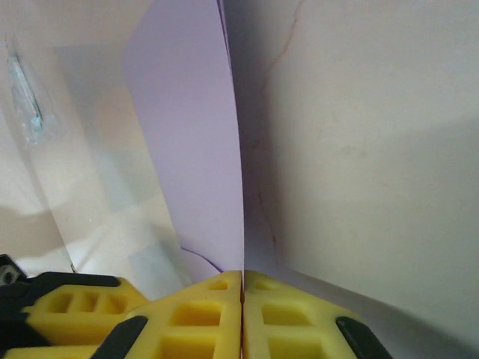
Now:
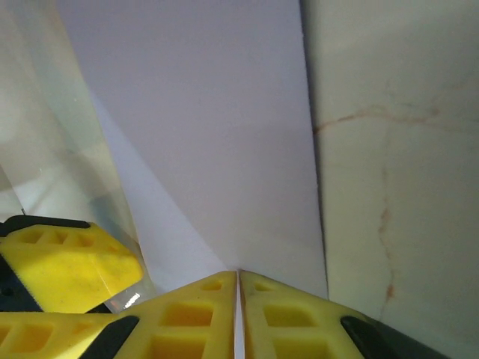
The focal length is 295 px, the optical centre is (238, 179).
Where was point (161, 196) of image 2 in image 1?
[168, 215]
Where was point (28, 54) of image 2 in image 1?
[88, 134]
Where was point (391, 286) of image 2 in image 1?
[273, 235]
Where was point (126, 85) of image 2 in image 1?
[144, 146]
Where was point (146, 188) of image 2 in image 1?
[159, 212]
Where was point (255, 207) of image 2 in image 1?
[212, 206]
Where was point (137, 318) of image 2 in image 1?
on the gripper
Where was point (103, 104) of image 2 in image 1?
[132, 160]
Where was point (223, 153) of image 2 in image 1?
[193, 177]
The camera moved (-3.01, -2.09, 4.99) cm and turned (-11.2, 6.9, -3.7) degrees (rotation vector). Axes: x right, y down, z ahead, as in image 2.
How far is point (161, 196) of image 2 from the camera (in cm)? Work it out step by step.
In image 1: (168, 215)
Lens distortion: small
Corrected for the turn = (168, 215) rotated by (11.2, -6.9, 3.7) degrees = (129, 151)
Parallax in y = 151 - 196 = -45 px
Pixels from centre = 151 - 179 = -28 px
Depth = (focal length * move down - pixels from centre * move ahead) / parallax = (295 * (-2.09) - (-28) * 4.99) / (-45) = (-616.55 - (-139.72)) / (-45) = -476.83 / (-45) = 10.6 cm
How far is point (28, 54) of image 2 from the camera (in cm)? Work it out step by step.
In image 1: (88, 134)
Lens distortion: small
Corrected for the turn = (88, 134) rotated by (11.2, -6.9, 3.7) degrees = (35, 54)
Parallax in x = 35 - 28 = 7 px, too small to triangulate
Depth ~ 15.3 cm
